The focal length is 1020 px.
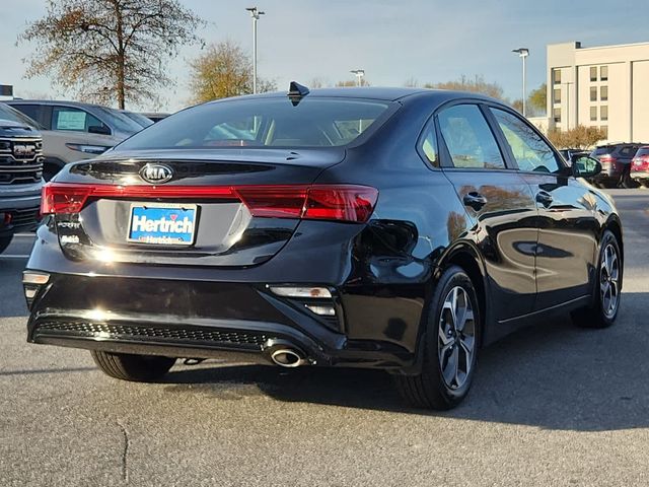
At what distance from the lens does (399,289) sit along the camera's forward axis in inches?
165

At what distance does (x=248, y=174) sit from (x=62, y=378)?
5.93ft

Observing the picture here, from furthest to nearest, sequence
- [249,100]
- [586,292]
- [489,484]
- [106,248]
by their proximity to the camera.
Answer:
[586,292], [249,100], [106,248], [489,484]

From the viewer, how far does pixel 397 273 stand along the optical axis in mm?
4191

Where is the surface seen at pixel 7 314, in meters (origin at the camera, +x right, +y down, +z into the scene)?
(-2.26, 0.50, 7.26)

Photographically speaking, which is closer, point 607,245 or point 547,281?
point 547,281

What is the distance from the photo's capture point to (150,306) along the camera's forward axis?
13.8 feet

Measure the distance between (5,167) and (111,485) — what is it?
6.39 metres

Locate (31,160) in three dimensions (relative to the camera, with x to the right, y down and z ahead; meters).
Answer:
(-2.84, -0.80, 9.87)

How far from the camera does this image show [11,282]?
8.80 metres

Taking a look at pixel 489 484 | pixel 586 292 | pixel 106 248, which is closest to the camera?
pixel 489 484

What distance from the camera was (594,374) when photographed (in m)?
5.39

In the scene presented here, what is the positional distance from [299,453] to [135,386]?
4.65ft

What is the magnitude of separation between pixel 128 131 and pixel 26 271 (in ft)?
39.3

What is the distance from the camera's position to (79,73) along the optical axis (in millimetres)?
29672

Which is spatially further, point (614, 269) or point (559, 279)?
point (614, 269)

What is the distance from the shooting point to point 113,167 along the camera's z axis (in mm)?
4398

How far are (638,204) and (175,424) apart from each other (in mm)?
20447

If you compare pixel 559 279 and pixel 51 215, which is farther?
pixel 559 279

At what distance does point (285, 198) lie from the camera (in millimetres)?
4070

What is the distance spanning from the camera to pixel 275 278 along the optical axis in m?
4.04

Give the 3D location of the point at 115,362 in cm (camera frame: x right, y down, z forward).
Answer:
(-105, 60, 511)

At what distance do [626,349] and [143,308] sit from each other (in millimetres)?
3183
